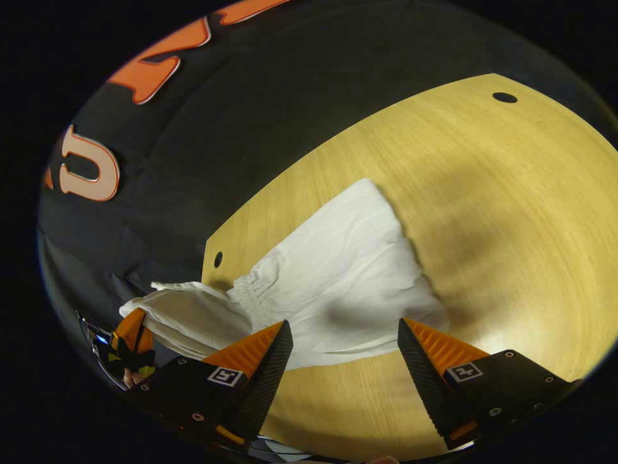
Less than 70 mm between the lens and the wooden table at 506,212? Answer yes or no.
Answer:
no
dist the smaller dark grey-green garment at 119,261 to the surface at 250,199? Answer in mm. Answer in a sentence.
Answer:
I can't tell, because I don't see any smaller dark grey-green garment.
